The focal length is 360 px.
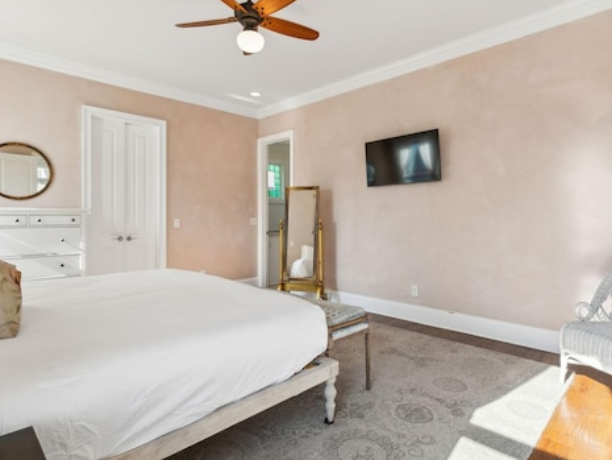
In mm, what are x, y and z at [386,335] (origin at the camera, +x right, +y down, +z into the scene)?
(760, 991, 3428)

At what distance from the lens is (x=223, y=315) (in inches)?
67.8

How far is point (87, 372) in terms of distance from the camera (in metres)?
1.19

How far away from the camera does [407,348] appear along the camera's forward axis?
3.08 meters

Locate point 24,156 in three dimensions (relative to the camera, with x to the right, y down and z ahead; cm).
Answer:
(-279, -73, 368)

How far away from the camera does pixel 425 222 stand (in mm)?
3749

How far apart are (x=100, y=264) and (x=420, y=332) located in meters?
3.60

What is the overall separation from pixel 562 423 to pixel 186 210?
14.3 feet

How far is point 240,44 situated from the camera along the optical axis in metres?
2.40

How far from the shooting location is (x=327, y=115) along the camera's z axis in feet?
15.3

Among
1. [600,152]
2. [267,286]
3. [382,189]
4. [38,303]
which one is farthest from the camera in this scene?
[267,286]

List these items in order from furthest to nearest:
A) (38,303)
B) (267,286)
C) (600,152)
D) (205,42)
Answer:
(267,286)
(205,42)
(600,152)
(38,303)

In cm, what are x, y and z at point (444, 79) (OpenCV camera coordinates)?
(138, -149, 356)

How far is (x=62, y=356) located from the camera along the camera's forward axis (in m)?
1.26

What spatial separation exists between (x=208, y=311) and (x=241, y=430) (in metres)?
0.70

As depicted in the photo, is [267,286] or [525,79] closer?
[525,79]

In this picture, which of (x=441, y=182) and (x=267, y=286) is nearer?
(x=441, y=182)

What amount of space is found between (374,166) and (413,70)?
42.5 inches

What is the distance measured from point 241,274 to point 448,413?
3.86m

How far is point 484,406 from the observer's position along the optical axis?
2.12m

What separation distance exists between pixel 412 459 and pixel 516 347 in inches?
74.1

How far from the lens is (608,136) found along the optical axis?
2.64 meters

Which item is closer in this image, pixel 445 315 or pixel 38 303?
pixel 38 303
